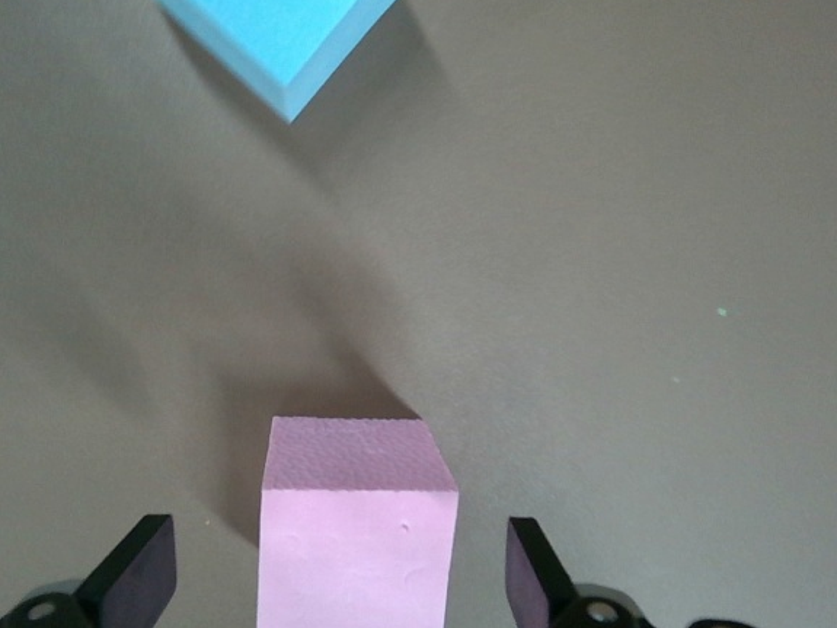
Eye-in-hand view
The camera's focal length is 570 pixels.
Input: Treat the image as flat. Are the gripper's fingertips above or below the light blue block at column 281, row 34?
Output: Below.
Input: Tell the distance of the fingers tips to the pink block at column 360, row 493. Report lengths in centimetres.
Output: 1.7 cm.
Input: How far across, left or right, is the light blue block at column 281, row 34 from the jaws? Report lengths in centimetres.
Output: Left: 1.2 cm.
